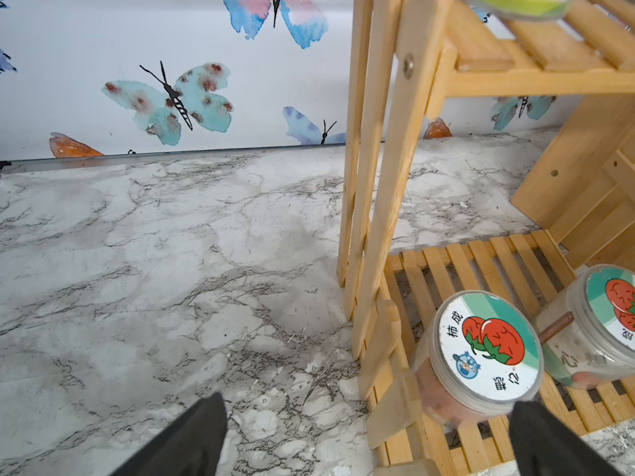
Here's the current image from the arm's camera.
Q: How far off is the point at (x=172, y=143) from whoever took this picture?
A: 0.489 metres
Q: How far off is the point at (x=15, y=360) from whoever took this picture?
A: 0.326 metres
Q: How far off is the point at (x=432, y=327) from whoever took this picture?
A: 0.219 metres
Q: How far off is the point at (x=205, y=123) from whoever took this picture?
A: 0.472 metres
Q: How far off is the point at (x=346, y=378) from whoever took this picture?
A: 0.299 metres
